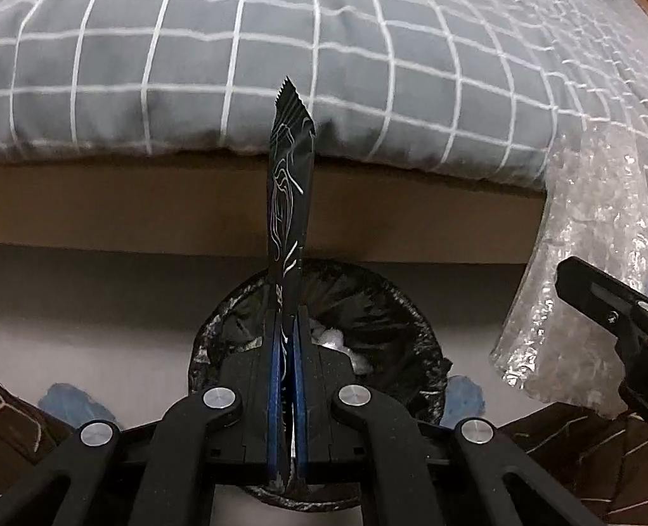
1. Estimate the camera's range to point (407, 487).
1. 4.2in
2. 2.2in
2
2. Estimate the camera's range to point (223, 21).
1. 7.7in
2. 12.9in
1
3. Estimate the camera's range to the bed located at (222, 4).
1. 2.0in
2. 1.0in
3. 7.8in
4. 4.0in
3
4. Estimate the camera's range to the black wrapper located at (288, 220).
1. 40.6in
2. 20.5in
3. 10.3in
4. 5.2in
4
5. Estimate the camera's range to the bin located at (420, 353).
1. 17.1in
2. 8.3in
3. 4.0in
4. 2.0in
1
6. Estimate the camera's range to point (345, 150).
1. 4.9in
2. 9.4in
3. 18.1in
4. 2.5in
2
